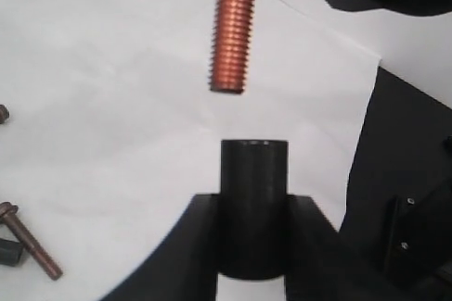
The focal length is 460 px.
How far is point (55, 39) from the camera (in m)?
0.520
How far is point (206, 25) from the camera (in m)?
0.650
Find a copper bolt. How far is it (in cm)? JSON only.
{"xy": [231, 33], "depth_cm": 11.7}
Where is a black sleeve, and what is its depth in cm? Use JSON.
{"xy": [253, 210], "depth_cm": 11.0}
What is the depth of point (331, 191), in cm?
52.3
